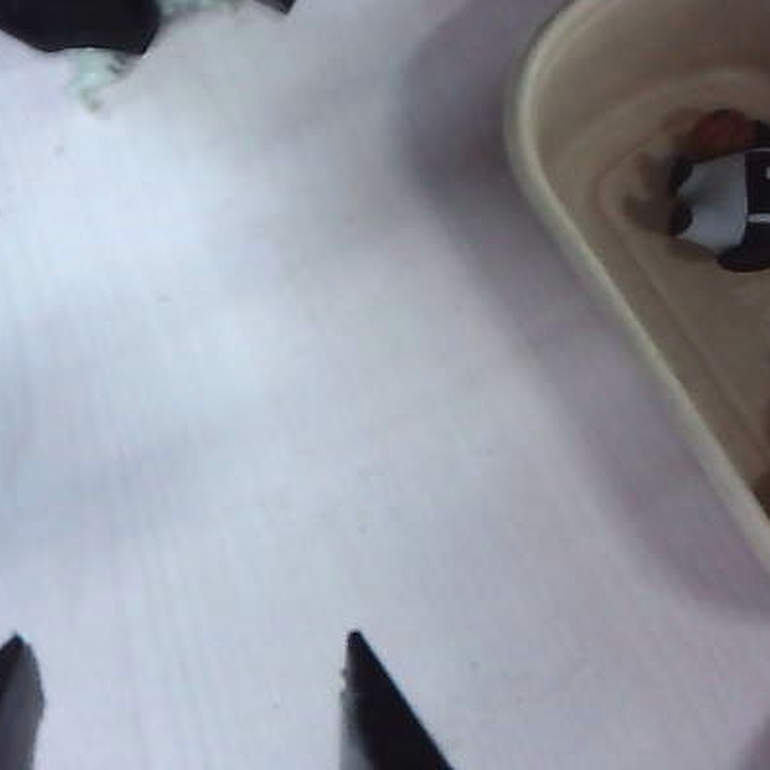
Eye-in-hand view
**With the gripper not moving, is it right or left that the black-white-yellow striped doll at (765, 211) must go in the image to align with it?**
left

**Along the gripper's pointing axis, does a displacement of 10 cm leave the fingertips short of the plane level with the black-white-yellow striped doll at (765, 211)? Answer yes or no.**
yes

